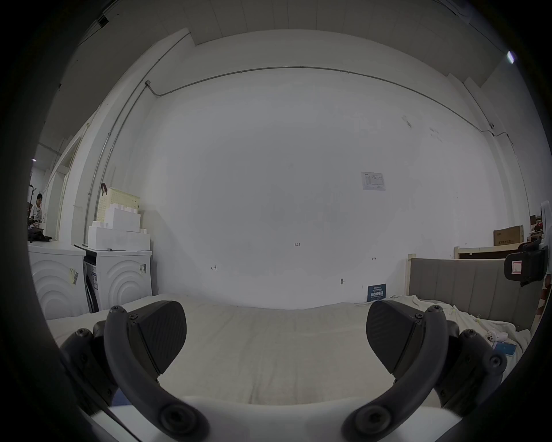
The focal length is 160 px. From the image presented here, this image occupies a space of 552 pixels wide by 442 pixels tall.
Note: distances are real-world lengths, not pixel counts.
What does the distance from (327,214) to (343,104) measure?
1250mm

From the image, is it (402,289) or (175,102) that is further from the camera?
(175,102)

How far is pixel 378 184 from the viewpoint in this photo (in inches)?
47.00

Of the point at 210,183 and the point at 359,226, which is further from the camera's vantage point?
the point at 210,183

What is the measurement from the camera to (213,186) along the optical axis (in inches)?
50.69

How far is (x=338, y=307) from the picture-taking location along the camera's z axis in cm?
98.5

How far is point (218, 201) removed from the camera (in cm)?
126.3

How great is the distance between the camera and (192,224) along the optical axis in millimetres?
1255

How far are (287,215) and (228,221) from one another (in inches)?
17.99

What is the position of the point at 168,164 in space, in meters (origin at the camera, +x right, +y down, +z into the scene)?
(-1.101, -0.581, 1.370)

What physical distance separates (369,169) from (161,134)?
2.276m

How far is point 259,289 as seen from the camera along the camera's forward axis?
44.79 inches

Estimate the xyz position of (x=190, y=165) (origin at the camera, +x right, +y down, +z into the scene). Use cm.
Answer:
(-80.6, -52.8, 134.0)

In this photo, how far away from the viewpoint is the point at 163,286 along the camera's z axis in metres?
1.191

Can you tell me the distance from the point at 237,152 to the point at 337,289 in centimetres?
139.1

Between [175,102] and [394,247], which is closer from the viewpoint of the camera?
[394,247]

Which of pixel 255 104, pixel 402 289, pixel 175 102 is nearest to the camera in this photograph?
pixel 402 289

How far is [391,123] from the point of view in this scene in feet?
4.206

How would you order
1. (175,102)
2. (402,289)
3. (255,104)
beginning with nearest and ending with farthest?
(402,289) → (255,104) → (175,102)

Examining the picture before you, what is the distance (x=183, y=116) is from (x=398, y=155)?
2.387m

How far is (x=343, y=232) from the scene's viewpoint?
1.160 m

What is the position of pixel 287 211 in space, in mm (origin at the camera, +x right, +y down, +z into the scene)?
(85, -76, 1211)

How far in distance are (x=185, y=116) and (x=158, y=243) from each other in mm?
1464
